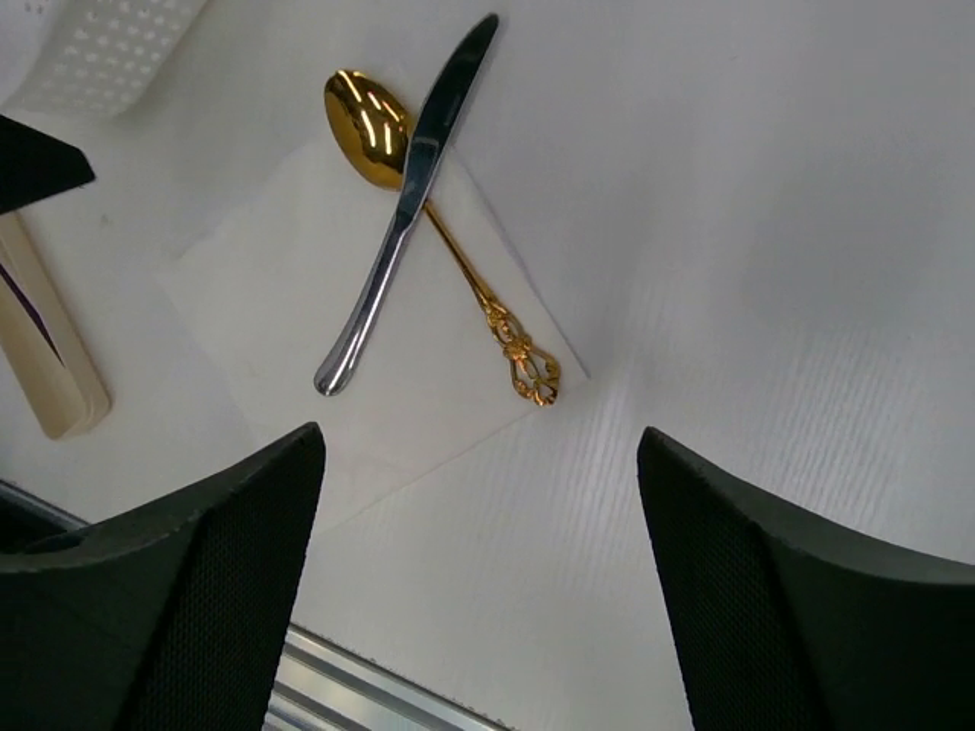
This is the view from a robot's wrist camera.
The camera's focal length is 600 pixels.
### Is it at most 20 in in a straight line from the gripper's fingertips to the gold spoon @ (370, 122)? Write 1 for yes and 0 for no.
1

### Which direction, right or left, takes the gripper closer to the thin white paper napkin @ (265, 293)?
Left.

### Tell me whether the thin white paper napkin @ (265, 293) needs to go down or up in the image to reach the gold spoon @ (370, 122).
Up.

